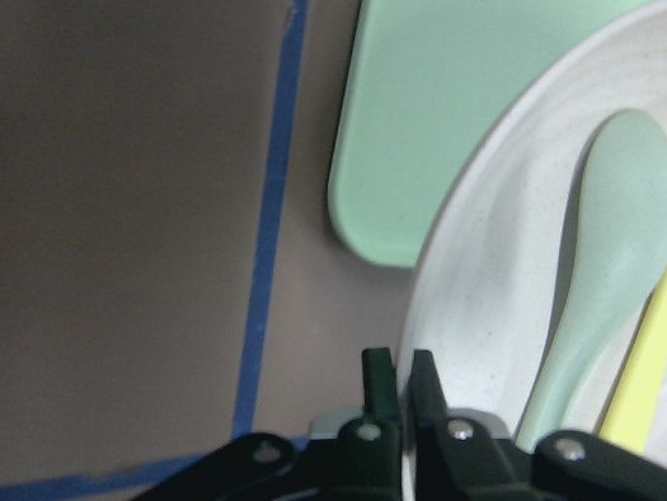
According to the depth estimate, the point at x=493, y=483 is 9.1cm from the camera.
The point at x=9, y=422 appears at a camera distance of 21.3cm.
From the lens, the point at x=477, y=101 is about 27.8cm away.
